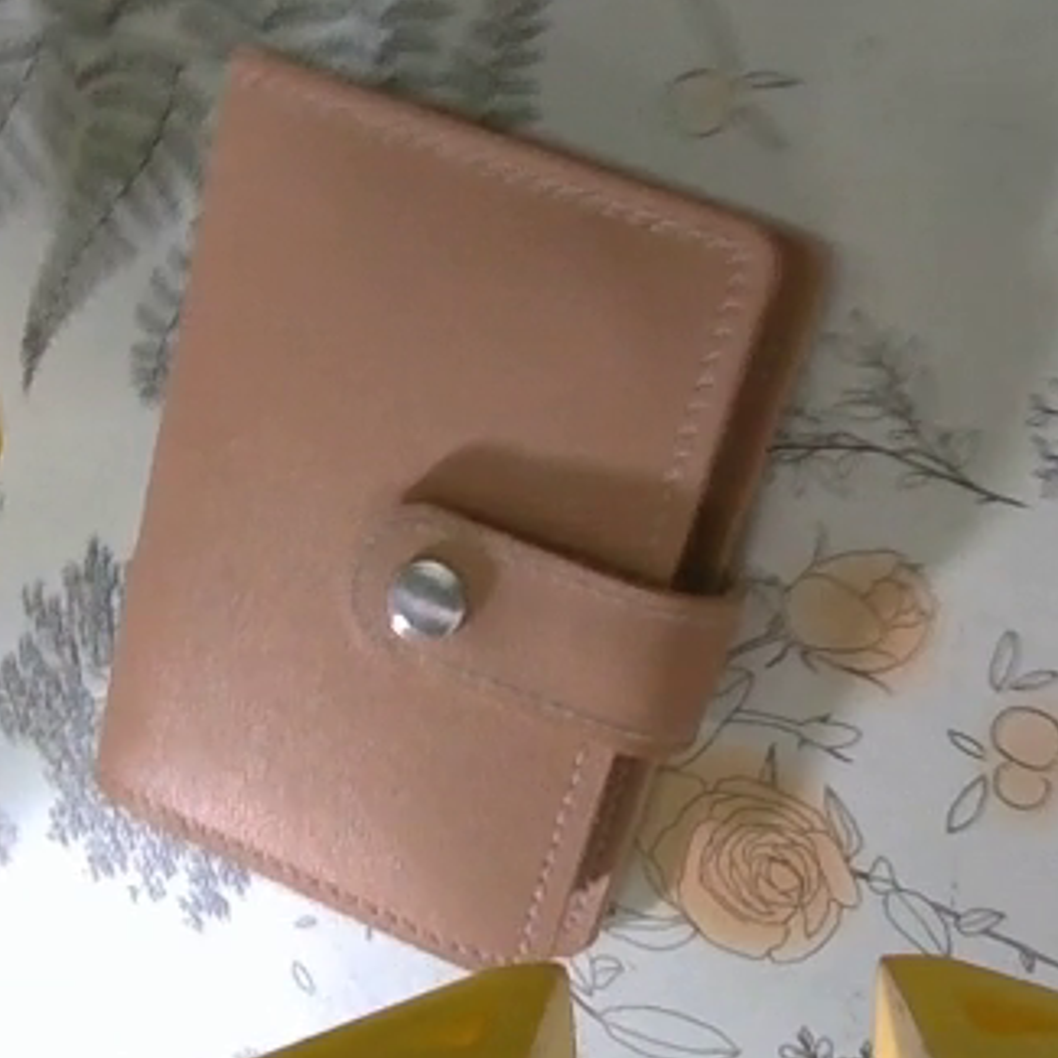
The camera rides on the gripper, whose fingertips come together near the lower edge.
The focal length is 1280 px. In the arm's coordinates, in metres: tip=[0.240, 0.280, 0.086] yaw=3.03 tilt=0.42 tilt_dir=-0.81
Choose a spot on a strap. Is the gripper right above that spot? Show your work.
Strap: pixel (538, 636)
Going straight down, the gripper lands at: (905, 719)
Offset right in the image ~ -0.040 m
Offset up in the image ~ 0.014 m
Image right, in the arm's axes = (cos(yaw), sin(yaw)) = (cos(3.03), sin(3.03)) = (-0.994, 0.111)
Image up, in the arm's axes = (-sin(yaw), cos(yaw)) = (-0.111, -0.994)
Move = offset right * image right + offset up * image up = -0.040 * (-0.994, 0.111) + 0.014 * (-0.111, -0.994) = (0.038, -0.018) m
Goal = tip + move = (0.240, 0.280) + (0.038, -0.018) = (0.278, 0.262) m
Distance to move = sqrt(0.038**2 + (-0.018)**2) = 0.042 m
Lined up (within 0.02 m)? 0.042 >= 0.02, so no
